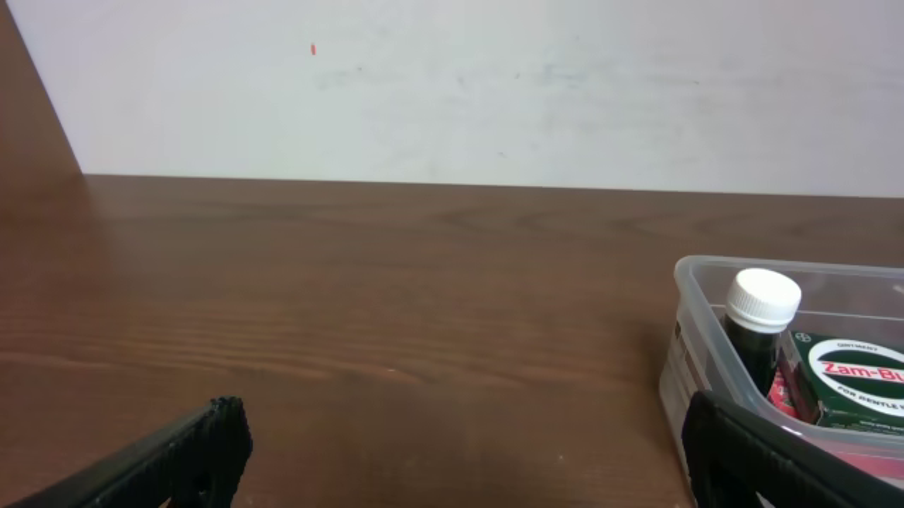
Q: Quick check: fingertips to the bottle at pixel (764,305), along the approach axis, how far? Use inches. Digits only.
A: 4.5
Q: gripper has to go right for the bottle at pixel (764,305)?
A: Yes
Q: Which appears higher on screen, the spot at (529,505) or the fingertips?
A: The fingertips
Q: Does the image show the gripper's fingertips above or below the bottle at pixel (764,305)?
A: Below
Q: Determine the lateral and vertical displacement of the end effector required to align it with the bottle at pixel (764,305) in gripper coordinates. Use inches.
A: 5.8 to the right, 1.8 down
